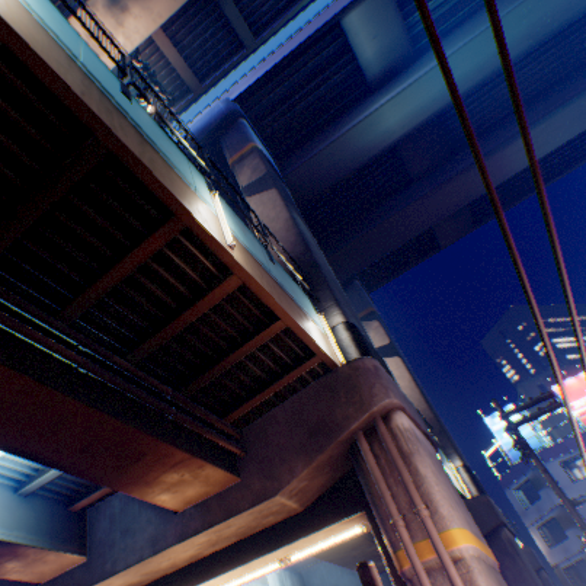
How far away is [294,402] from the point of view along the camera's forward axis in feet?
38.7

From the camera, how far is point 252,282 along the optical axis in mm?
9157

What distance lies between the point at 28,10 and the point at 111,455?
784 centimetres

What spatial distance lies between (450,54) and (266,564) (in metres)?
23.1

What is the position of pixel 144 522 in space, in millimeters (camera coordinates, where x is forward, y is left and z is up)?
(11880, 4083, -6307)

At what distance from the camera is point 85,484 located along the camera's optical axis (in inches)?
494

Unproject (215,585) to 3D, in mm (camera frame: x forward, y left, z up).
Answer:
(12175, 2166, -8135)

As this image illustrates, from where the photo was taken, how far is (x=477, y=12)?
24.4 meters

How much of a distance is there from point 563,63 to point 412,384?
62.1 feet

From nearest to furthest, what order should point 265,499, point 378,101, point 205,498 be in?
point 265,499
point 205,498
point 378,101

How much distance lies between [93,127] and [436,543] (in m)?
9.31

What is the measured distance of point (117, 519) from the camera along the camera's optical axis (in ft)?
40.6

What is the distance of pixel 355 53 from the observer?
23635 millimetres

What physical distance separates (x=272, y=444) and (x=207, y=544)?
3346 mm

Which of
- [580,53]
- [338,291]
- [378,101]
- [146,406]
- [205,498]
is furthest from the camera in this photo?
[580,53]

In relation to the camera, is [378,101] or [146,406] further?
[378,101]

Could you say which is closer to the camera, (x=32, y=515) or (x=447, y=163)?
(x=32, y=515)

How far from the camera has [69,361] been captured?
7.69 metres

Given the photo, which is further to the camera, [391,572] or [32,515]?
[32,515]

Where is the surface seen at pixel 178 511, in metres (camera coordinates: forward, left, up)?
(11.78, 3.11, -5.87)

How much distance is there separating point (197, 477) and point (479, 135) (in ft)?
86.1

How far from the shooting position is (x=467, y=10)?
961 inches

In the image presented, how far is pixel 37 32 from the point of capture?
6.02 meters
